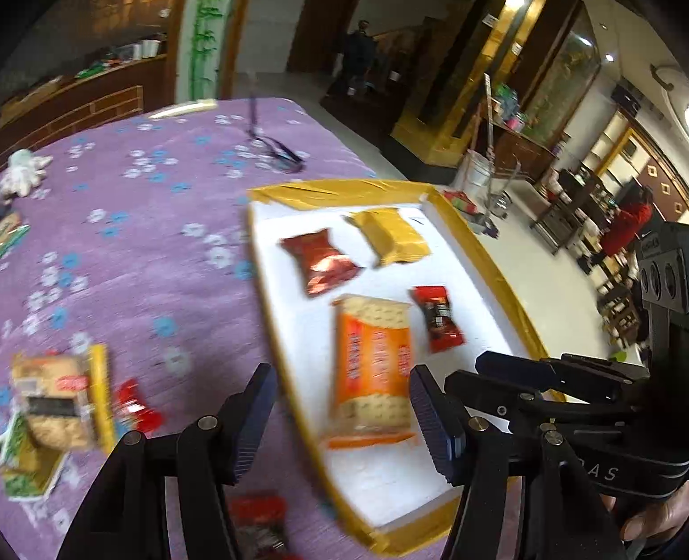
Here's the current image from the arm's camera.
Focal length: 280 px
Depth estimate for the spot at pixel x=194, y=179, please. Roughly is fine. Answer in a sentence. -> Relative to the camera, the spot at pixel x=194, y=179 sits at a depth of 30 cm.
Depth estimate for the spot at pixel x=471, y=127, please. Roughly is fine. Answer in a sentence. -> Relative to the camera, the spot at pixel x=471, y=127 sits at a depth of 172 cm.
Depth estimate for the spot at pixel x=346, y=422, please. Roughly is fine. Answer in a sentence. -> Relative to the camera, the spot at pixel x=346, y=422 sits at a depth of 16 cm.
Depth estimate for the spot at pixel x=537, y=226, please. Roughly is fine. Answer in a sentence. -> Relative to the camera, the spot at pixel x=537, y=226 sits at a depth of 243 cm.
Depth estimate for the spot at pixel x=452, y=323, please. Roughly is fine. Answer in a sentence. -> Relative to the camera, the spot at pixel x=452, y=323 sits at a depth of 24 cm.
